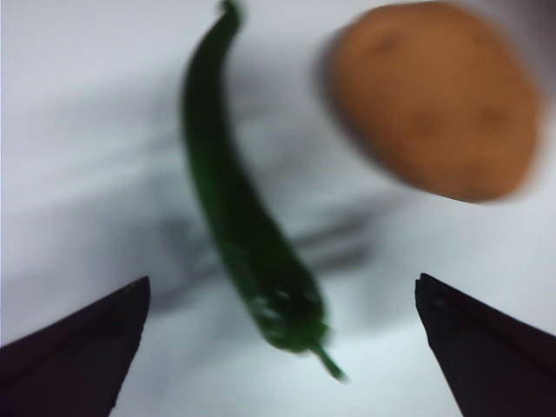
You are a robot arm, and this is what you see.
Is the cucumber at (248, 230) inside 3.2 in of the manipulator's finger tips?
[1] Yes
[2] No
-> [1] Yes
